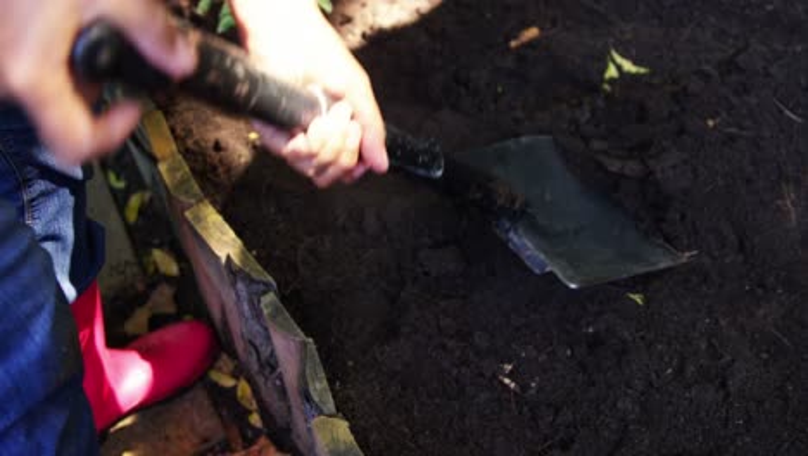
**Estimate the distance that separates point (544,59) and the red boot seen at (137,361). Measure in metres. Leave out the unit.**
0.62

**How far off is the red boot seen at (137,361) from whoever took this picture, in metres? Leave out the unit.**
1.45

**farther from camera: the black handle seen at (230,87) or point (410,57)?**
point (410,57)

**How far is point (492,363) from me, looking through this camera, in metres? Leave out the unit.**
1.34

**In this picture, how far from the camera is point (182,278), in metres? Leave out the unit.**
1.58

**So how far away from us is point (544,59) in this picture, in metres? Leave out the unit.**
1.57

